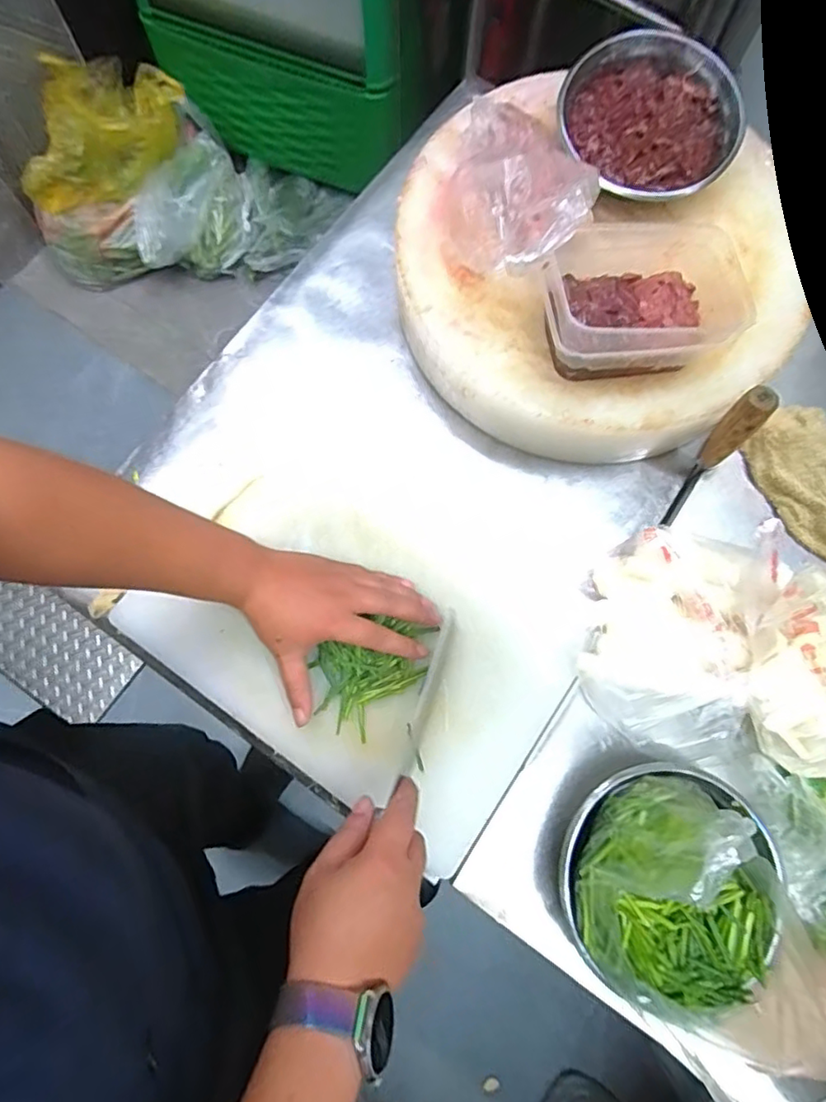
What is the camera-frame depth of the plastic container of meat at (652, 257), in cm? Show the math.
Opposite edges: (544, 304), (754, 304)
Physical size across the view: about 19.0 cm
Size in the image = 754 - 544 = 210 px
Focal length: about 580 px
Depth = focal length * physical size / size in the image = 580 * 19.0 / 210 = 52.5 cm
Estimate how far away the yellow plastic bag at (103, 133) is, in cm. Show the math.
Opposite edges: (34, 207), (182, 86)
Physical size across the view: about 42.4 cm
Size in the image = sqrt((182 - 34)^2 + (207 - 86)^2) = 191 px
Depth = focal length * physical size / size in the image = 580 * 42.4 / 191 = 128.8 cm
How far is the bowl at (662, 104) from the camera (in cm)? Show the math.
Opposite edges: (557, 114), (745, 114)
Physical size across the view: about 18.7 cm
Size in the image = 745 - 557 = 188 px
Depth = focal length * physical size / size in the image = 580 * 18.7 / 188 = 57.7 cm
